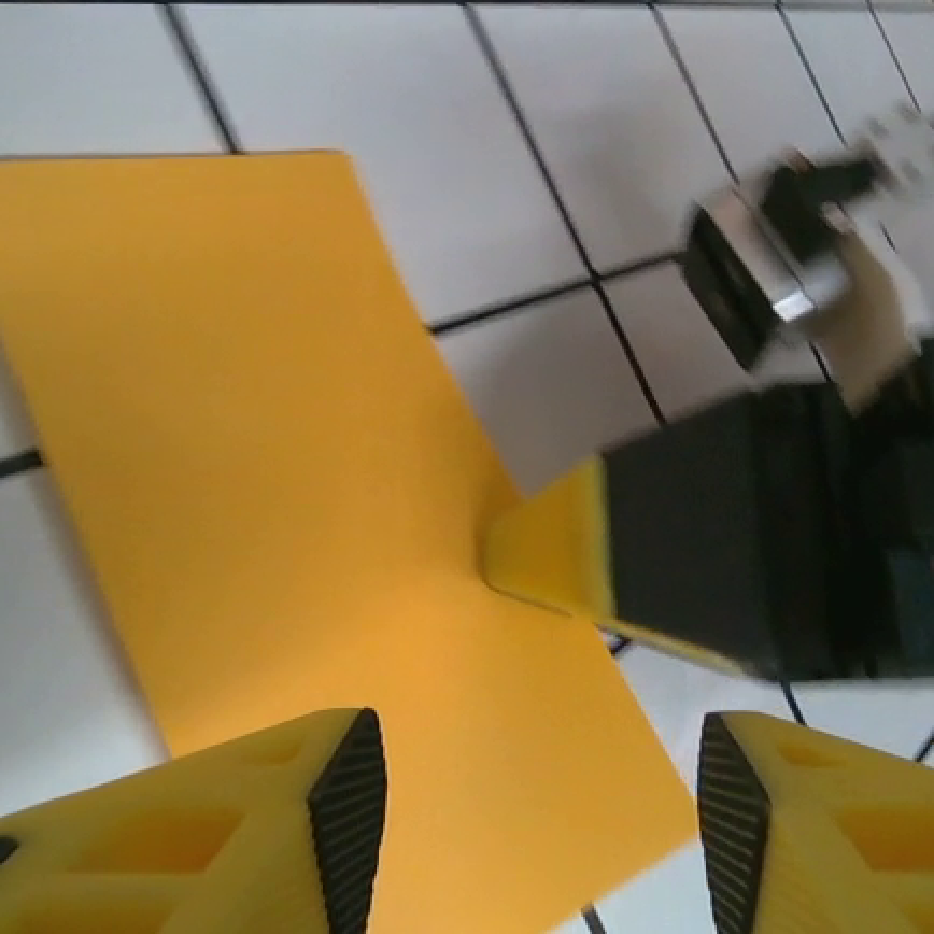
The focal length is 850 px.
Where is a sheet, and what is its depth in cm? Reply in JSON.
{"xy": [255, 457], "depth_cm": 19.0}
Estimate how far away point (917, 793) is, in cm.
7.1
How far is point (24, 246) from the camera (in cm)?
17.3
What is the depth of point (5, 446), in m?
0.162
